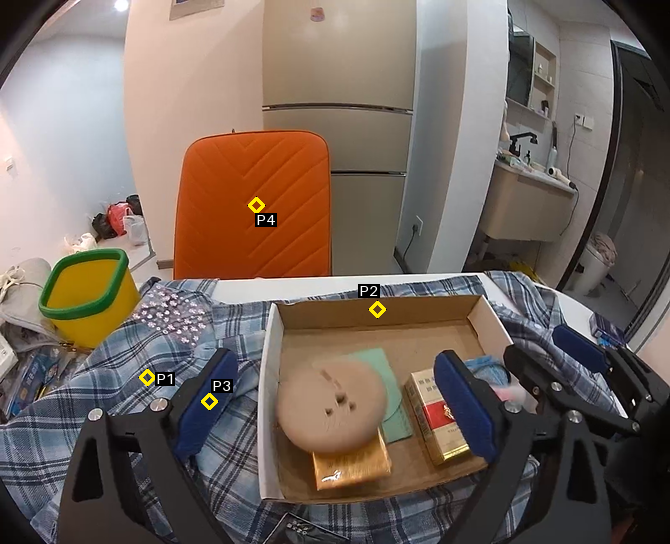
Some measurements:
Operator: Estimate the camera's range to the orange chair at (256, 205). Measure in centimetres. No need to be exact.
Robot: 49 cm
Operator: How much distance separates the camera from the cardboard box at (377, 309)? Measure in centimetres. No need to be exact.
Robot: 27 cm
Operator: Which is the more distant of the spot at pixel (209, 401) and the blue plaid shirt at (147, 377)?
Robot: the blue plaid shirt at (147, 377)
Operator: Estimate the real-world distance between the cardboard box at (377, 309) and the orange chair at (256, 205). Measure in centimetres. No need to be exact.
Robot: 35 cm
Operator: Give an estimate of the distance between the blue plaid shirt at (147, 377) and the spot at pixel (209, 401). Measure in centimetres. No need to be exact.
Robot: 16 cm
